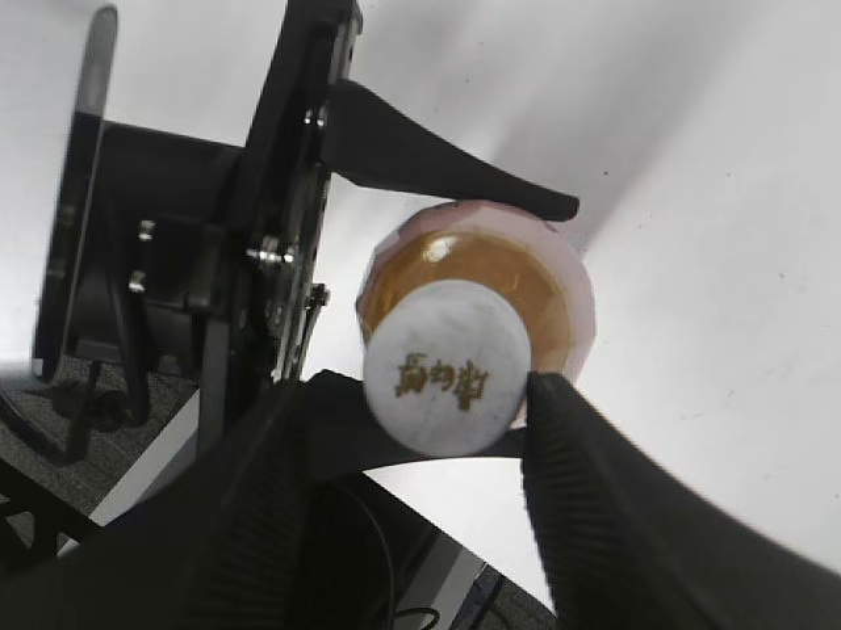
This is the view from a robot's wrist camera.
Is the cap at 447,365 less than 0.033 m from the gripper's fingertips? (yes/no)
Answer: Yes.
